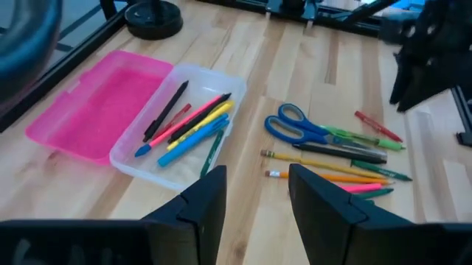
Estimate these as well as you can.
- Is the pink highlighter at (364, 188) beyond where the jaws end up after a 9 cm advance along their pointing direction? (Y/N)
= Y
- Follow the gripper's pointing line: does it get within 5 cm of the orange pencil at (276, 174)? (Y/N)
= N
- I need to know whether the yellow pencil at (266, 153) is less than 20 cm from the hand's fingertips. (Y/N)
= N
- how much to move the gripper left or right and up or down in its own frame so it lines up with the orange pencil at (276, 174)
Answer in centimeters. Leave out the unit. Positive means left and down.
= -4.4, 11.5
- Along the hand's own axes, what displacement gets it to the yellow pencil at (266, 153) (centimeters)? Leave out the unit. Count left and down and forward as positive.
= -3.3, 9.5, 23.6
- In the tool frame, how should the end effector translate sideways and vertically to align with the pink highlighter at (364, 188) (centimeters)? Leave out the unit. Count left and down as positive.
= -16.9, 13.0
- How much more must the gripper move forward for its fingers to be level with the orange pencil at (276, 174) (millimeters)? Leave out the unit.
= 208
